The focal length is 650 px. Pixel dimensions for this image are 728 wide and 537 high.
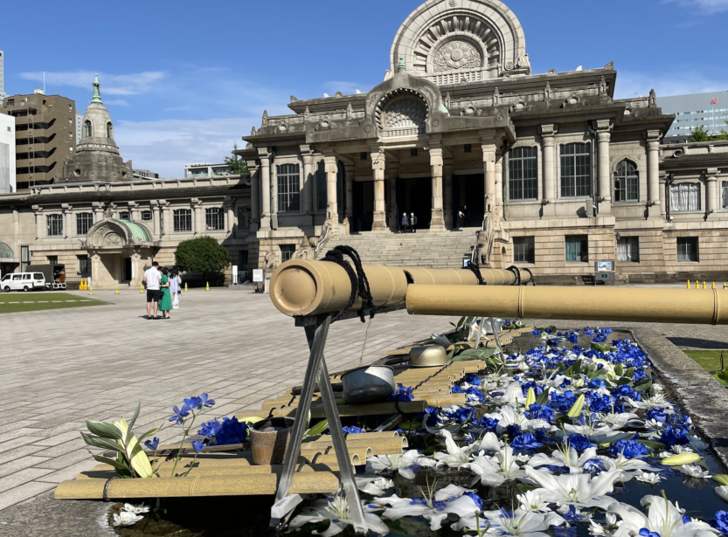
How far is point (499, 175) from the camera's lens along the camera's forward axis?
38642mm

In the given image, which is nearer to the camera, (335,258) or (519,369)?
(335,258)

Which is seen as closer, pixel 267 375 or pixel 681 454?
pixel 681 454

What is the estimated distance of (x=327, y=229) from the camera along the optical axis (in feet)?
123

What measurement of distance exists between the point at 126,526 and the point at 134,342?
10617 mm

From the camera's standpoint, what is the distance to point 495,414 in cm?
424

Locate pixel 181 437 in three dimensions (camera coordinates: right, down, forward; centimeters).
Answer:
(-146, 135, 515)

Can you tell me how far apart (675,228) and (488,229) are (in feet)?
53.0

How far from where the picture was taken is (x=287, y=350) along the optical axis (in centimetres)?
1099

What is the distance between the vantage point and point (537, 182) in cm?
3930

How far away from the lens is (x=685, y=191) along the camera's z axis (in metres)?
43.2

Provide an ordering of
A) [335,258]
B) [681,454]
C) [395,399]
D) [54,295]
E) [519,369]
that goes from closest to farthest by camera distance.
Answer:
1. [335,258]
2. [681,454]
3. [395,399]
4. [519,369]
5. [54,295]

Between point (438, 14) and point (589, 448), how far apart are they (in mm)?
49304

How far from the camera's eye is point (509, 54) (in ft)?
153

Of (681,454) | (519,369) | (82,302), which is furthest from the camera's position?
(82,302)

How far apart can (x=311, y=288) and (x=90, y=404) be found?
5382mm

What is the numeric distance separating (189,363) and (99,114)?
65829mm

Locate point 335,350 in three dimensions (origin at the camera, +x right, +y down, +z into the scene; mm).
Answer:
(-482, 1369, 10780)

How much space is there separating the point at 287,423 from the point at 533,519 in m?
1.56

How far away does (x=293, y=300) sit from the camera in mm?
2195

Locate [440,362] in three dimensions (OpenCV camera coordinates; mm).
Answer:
(749, 932, 6401)

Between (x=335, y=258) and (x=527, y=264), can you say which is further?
(x=527, y=264)

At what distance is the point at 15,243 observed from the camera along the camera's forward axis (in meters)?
59.6
